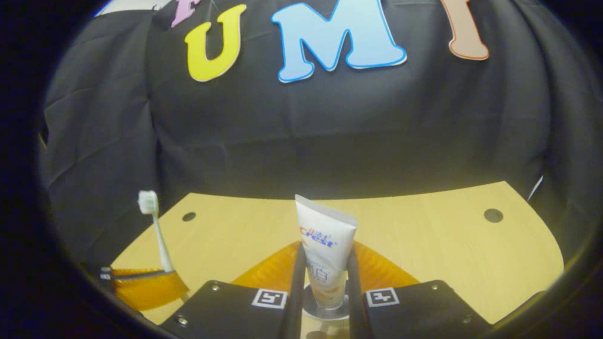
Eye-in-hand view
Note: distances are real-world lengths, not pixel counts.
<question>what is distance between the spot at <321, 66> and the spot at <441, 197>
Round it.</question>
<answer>48 cm.</answer>
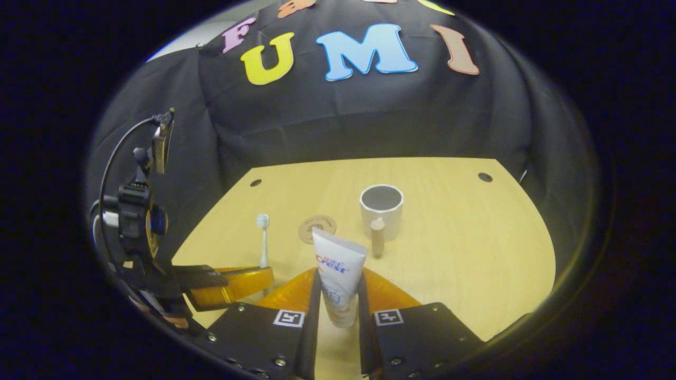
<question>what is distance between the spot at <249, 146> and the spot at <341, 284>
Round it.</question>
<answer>93 cm.</answer>
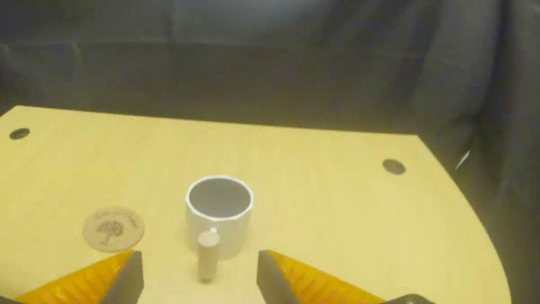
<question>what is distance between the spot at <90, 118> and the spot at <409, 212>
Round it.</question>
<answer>70 cm.</answer>
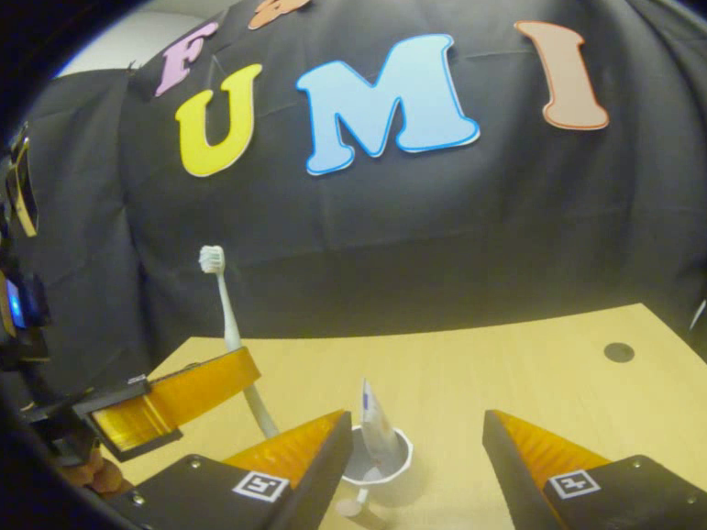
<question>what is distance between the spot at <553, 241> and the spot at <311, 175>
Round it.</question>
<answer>49 cm.</answer>
